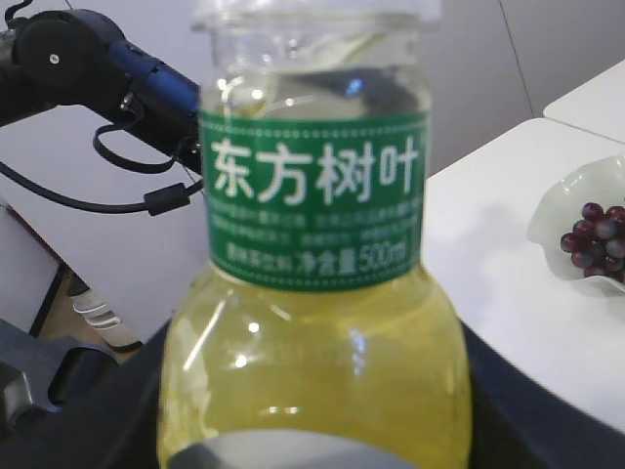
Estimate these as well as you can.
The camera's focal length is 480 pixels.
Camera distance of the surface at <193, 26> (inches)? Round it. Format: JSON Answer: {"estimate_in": 40}
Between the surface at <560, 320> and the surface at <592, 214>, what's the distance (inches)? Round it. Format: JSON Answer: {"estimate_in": 4}
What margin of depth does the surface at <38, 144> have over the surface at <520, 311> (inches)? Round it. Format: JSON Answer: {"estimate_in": 20}
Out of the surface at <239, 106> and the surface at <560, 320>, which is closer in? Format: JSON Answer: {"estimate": "surface at <239, 106>"}
